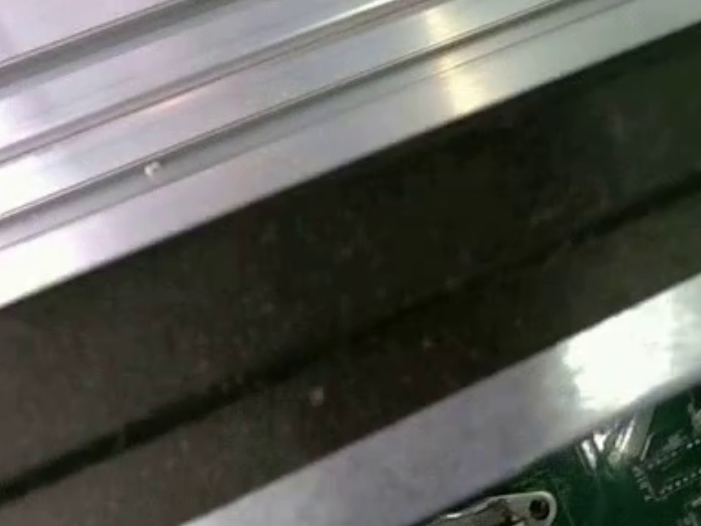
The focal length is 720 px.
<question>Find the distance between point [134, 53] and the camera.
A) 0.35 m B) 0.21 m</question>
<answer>B</answer>
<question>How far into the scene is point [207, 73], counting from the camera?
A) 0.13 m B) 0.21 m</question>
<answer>B</answer>
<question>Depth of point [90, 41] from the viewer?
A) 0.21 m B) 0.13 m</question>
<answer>A</answer>
